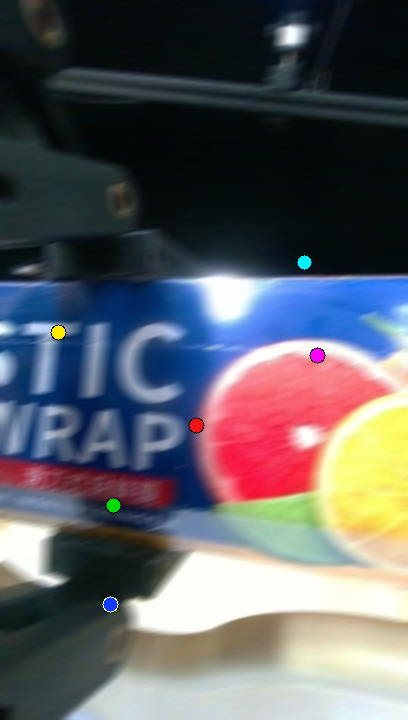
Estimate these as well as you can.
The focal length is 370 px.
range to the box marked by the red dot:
7.2 cm
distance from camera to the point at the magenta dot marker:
6.9 cm
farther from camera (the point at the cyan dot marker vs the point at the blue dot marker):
the point at the cyan dot marker
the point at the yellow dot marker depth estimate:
8.2 cm
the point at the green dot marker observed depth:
7.5 cm
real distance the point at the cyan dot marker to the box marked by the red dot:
98.7 cm
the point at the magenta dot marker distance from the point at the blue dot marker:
6.2 cm
